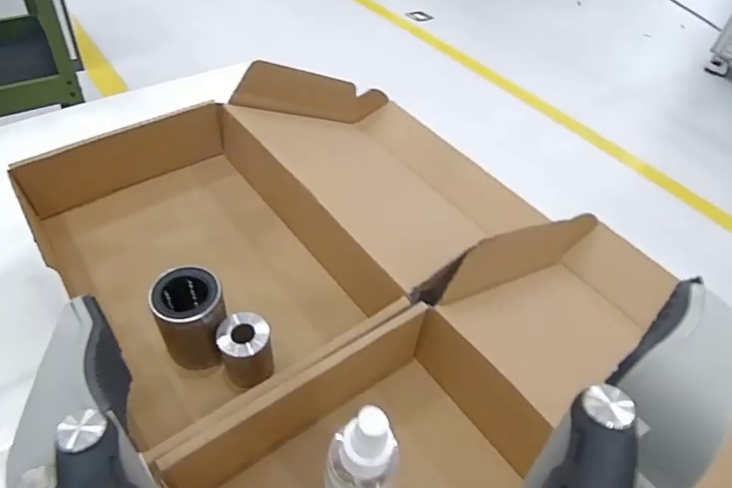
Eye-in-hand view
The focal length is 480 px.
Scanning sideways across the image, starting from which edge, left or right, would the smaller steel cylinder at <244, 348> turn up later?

right

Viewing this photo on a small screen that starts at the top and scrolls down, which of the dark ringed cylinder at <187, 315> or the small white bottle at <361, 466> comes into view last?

the small white bottle

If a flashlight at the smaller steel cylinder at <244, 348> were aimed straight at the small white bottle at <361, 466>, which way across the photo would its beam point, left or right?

right

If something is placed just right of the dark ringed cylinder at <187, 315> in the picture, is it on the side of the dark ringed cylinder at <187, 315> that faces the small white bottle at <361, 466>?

yes

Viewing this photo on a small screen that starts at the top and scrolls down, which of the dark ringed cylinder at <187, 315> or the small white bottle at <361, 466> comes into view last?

the small white bottle

